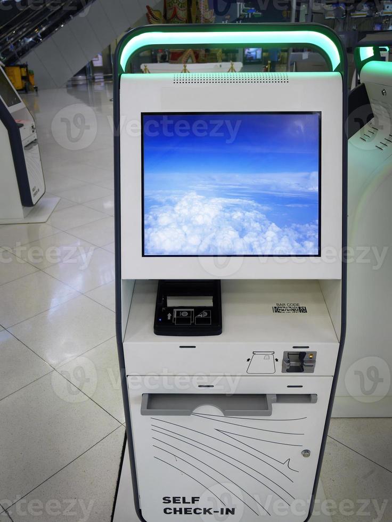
[request] Checking: how far is the surface at column 233, row 233 from the black display monitor @ column 231, row 184? (Unit: metres)
[reply] The distance is about 0.11 m.
[request] How far does the black display monitor @ column 231, row 184 lie from the point of view of this shot? (Unit: metres)
[reply] It's 1.33 m away.
[request] What's the distance from my viewpoint to the surface at column 242, row 410? (Unit: metres)
[reply] The surface at column 242, row 410 sits about 1.35 m away.
[request] Less than 2 m from the camera: is that where the screen bezel @ column 218, row 114 is? Reply YES or NO.
[reply] YES
[request] Checking: how far is the surface at column 170, row 151 from my camera right now? (Unit: metres)
[reply] Around 1.32 m.
[request] Along the viewing direction, how far away is the surface at column 233, row 233? (Unit: metres)
[reply] I'd estimate 1.34 m.
[request] What's the distance from my viewpoint to the surface at column 202, row 438? (Unit: metres)
[reply] It's roughly 1.45 m from the lens.
